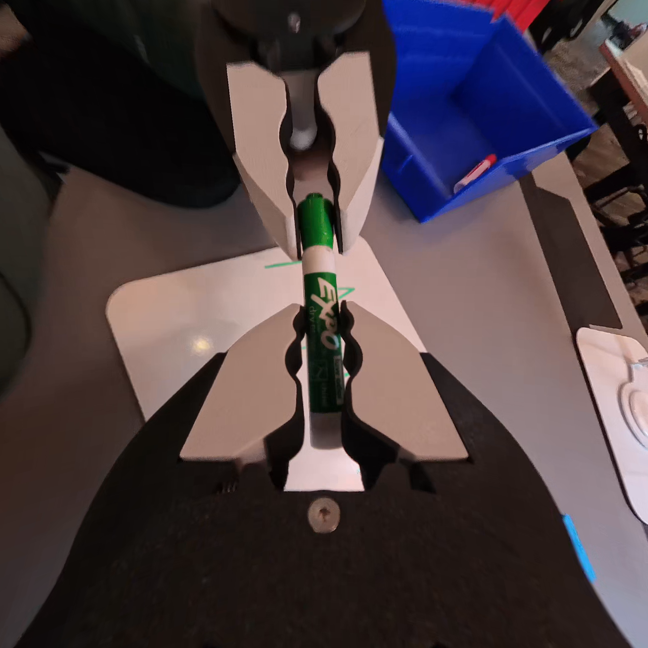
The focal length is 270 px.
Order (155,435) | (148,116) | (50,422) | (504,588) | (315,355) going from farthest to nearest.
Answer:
1. (148,116)
2. (50,422)
3. (315,355)
4. (155,435)
5. (504,588)

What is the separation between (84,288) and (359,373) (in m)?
0.202

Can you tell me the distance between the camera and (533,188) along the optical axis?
469mm

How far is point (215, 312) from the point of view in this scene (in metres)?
0.207

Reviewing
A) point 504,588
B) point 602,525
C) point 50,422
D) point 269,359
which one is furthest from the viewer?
point 602,525

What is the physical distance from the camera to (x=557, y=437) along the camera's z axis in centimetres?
29.0

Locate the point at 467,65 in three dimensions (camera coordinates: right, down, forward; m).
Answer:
(0.224, -0.404, 0.425)

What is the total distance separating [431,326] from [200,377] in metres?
0.248

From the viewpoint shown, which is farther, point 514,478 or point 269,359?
point 269,359

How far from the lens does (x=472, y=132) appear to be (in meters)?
0.453

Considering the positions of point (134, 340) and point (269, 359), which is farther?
point (134, 340)

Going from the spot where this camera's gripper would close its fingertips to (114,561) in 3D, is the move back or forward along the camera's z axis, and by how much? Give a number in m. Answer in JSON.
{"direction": "back", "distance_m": 0.098}

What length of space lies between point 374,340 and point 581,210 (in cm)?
65.7

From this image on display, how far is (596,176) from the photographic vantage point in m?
2.668

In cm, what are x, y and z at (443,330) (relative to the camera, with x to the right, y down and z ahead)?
(12.6, 0.7, 28.5)

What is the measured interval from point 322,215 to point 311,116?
0.080m

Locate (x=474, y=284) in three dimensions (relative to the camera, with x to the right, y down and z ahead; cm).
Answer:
(18.2, -4.8, 32.9)

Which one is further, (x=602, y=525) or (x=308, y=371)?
(x=602, y=525)

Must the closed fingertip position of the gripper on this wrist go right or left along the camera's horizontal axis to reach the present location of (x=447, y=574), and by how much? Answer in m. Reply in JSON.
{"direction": "right", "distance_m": 0.020}

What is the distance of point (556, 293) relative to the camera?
385mm

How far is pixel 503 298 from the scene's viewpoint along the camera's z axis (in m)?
0.339

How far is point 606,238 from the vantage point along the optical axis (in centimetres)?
182.9

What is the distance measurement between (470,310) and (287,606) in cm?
32.6

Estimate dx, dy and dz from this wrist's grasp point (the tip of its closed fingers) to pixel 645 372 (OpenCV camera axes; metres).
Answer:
(0.454, 0.077, 0.240)

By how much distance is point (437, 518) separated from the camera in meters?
0.049

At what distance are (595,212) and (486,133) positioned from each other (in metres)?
2.491

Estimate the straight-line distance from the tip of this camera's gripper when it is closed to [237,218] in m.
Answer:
0.152
